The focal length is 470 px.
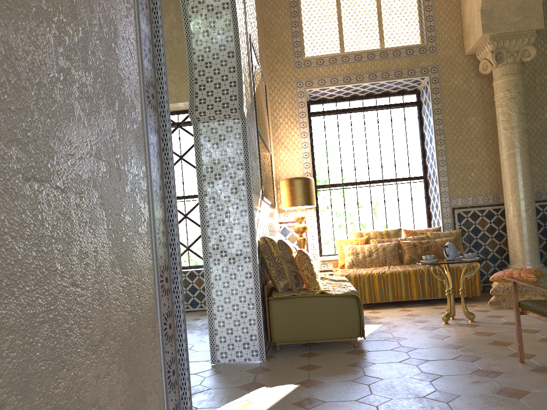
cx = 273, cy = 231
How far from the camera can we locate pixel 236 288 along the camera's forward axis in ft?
19.7

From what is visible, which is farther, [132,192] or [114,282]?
[132,192]

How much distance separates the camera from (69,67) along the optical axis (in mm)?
1589

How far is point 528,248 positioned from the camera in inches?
379

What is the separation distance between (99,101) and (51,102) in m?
0.36

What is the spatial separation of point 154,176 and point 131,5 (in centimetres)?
81

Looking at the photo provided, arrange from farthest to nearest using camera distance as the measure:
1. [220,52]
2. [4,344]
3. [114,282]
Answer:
[220,52]
[114,282]
[4,344]

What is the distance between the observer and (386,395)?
14.4 ft

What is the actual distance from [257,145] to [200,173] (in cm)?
160

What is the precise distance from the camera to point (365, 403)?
4206 mm

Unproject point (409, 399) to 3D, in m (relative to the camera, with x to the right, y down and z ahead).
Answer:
(1.22, 1.50, 4.22)

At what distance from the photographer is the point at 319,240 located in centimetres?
1186

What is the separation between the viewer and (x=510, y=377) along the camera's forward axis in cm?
460

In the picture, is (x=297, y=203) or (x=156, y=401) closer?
(x=156, y=401)

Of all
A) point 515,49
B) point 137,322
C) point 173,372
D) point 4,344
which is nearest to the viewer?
point 4,344

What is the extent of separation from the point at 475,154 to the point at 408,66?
2512 mm

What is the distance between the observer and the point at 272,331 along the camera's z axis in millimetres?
6352

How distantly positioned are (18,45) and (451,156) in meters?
10.6

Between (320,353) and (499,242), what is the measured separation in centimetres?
639

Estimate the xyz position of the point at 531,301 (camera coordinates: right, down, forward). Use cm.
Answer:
(270, 74, 495)

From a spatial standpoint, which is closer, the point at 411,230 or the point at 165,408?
the point at 165,408

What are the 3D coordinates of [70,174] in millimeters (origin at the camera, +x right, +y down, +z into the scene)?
(-661, -186, 1542)

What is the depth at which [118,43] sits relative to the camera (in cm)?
204
